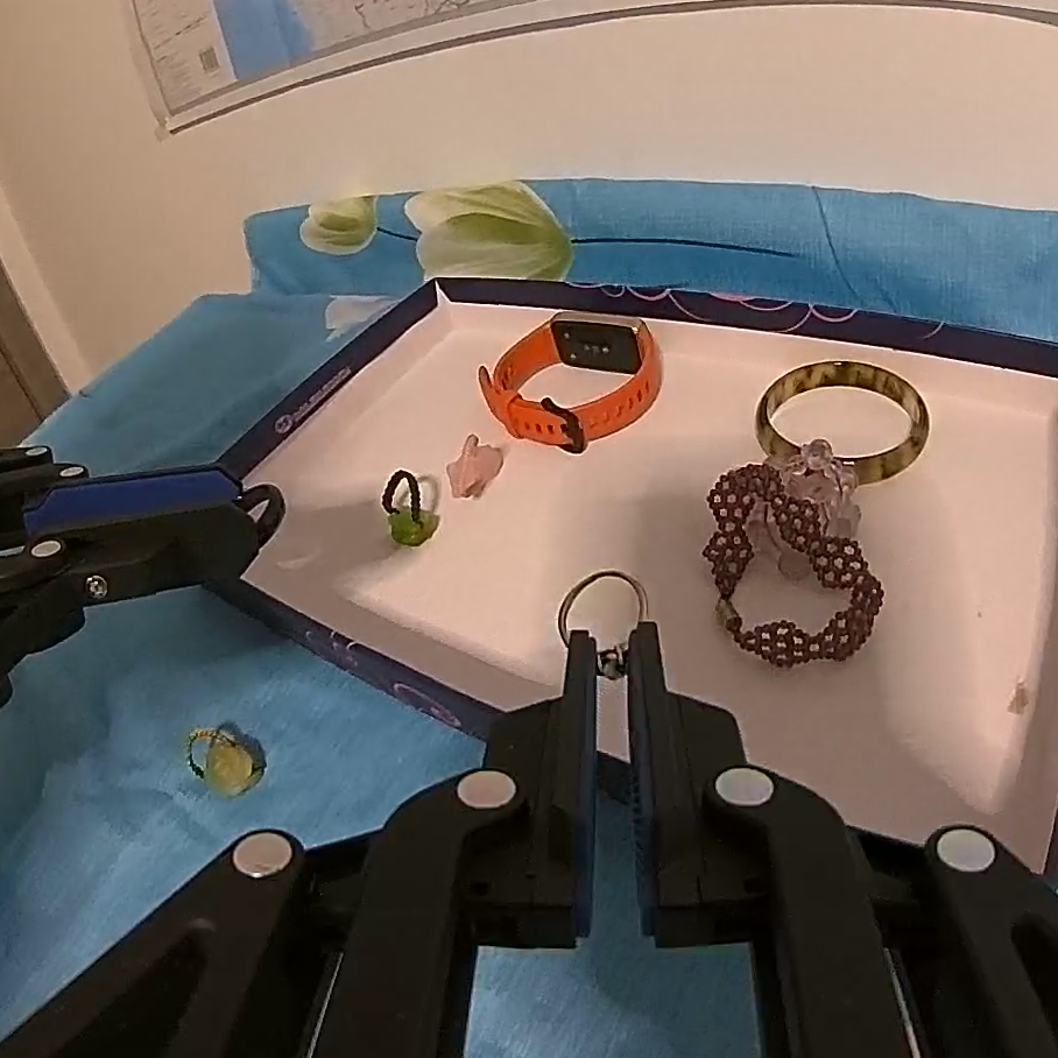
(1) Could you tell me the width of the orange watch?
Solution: About 0.068 m.
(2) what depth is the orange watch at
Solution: About 0.287 m.
